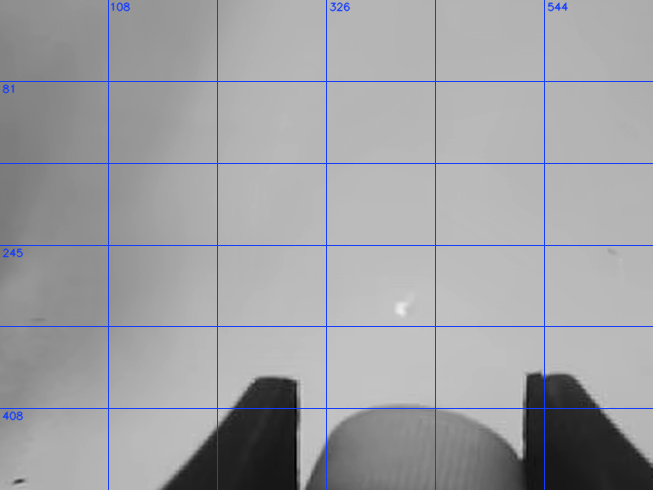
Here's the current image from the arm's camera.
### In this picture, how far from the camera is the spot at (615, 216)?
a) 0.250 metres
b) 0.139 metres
a)

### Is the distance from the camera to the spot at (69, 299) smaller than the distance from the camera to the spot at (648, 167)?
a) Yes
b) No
b)

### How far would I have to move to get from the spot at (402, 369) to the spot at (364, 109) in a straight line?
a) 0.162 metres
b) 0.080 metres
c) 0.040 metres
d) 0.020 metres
b)

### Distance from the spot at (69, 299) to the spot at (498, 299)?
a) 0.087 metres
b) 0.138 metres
b)

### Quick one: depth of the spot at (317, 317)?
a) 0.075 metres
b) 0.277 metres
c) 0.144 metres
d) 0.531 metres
b)

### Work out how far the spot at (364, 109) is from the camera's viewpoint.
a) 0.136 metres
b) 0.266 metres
b)

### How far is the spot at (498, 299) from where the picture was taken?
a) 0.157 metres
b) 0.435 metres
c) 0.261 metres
c)

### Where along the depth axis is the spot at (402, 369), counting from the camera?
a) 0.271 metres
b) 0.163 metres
a)

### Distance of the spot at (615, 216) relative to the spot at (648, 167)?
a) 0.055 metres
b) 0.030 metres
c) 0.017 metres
c)

